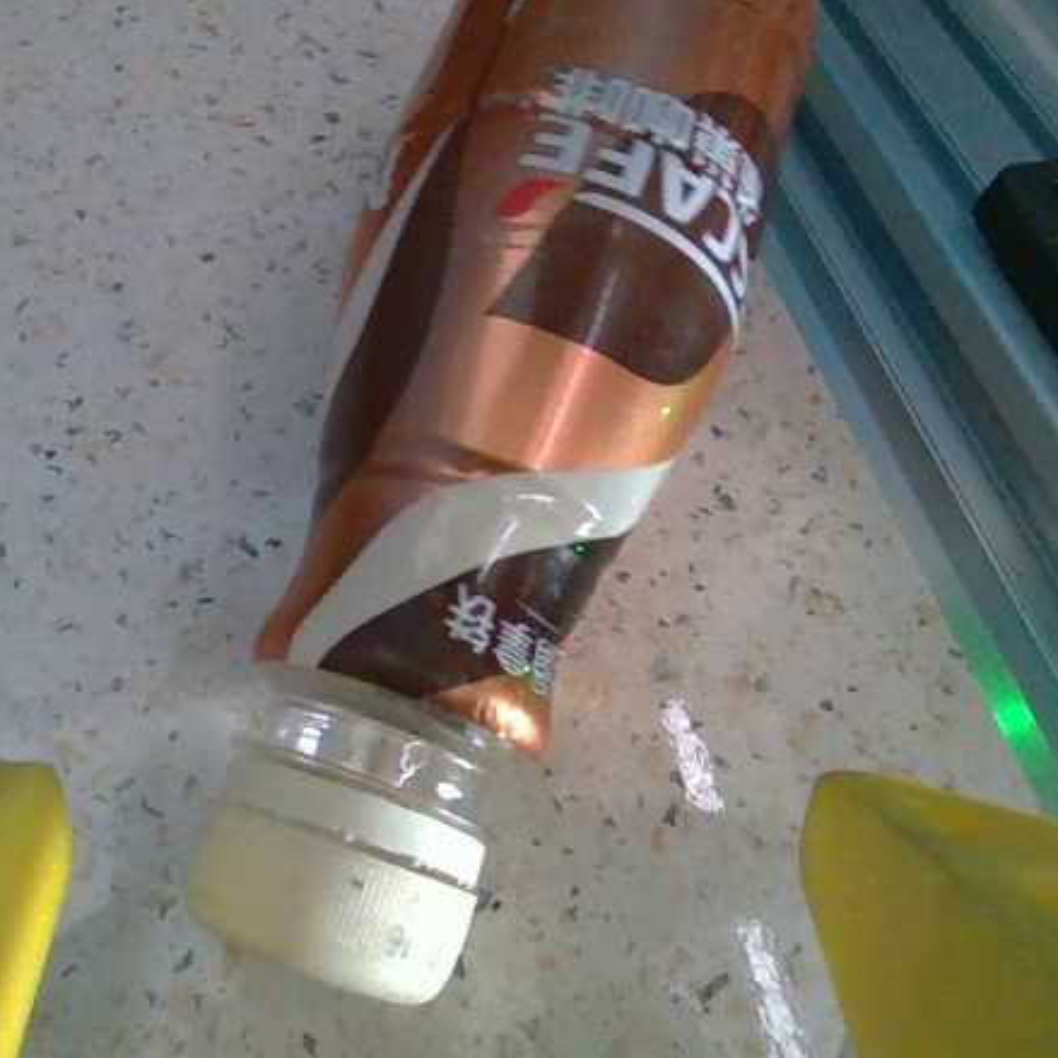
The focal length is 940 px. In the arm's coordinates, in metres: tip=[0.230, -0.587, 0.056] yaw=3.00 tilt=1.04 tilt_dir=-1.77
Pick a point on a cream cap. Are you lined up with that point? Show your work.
Cream cap: pixel (348, 866)
Spot straight below the gripper: (432, 822)
Offset right in the image ≈ -0.007 m
Offset up in the image ≈ -0.004 m
Image right, in the arm's axes = (cos(yaw), sin(yaw)) = (cos(3.00), sin(3.00)) = (-0.990, 0.141)
Image up, in the arm's axes = (-sin(yaw), cos(yaw)) = (-0.141, -0.990)
Move = offset right * image right + offset up * image up = -0.007 * (-0.990, 0.141) + (-0.004) * (-0.141, -0.990) = (0.007, 0.003) m
New position = tip + move = (0.230, -0.587) + (0.007, 0.003) = (0.237, -0.584) m
Distance to move = sqrt(0.007^2 + 0.003^2) = 0.008 m
Lined up (within 0.02 m)? 0.008 < 0.02, so yes
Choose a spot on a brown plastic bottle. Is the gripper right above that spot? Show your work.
Brown plastic bottle: pixel (553, 360)
Spot straight below the gripper: (432, 822)
Offset right in the image ≈ 0.013 m
Offset up in the image ≈ 0.046 m
Image right, in the arm's axes = (cos(yaw), sin(yaw)) = (cos(3.00), sin(3.00)) = (-0.990, 0.141)
Image up, in the arm's axes = (-sin(yaw), cos(yaw)) = (-0.141, -0.990)
Move = offset right * image right + offset up * image up = 0.013 * (-0.990, 0.141) + 0.046 * (-0.141, -0.990) = (-0.019, -0.044) m
New position = tip + move = (0.230, -0.587) + (-0.019, -0.044) = (0.211, -0.631) m
Distance to move = sqrt((-0.019)^2 + (-0.044)^2) = 0.048 m
Lined up (within 0.02 m)? 0.048 >= 0.02, so no
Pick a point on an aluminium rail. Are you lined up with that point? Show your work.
Aluminium rail: pixel (950, 384)
Spot straight below the gripper: (432, 822)
Offset right in the image ≈ 0.109 m
Offset up in the image ≈ 0.096 m
Image right, in the arm's axes = (cos(yaw), sin(yaw)) = (cos(3.00), sin(3.00)) = (-0.990, 0.141)
Image up, in the arm's axes = (-sin(yaw), cos(yaw)) = (-0.141, -0.990)
Move = offset right * image right + offset up * image up = 0.109 * (-0.990, 0.141) + 0.096 * (-0.141, -0.990) = (-0.121, -0.080) m
New position = tip + move = (0.230, -0.587) + (-0.121, -0.080) = (0.109, -0.667) m
Distance to move = sqrt((-0.121)^2 + (-0.080)^2) = 0.145 m
Lined up (within 0.02 m)? 0.145 >= 0.02, so no
